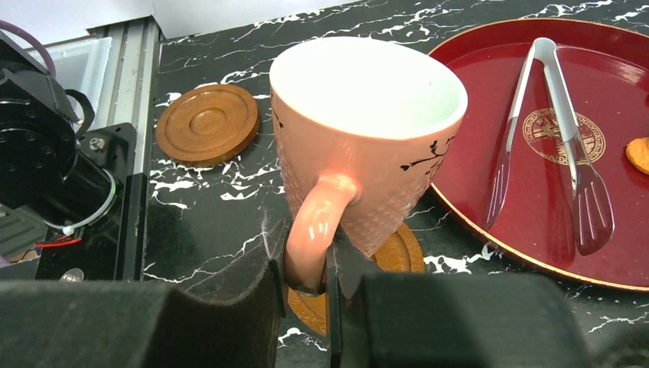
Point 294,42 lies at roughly 16.8 inches from the camera.
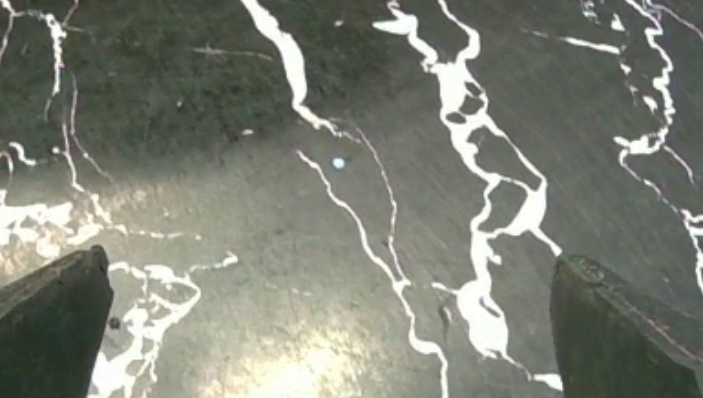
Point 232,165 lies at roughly 8.9 inches from the camera.
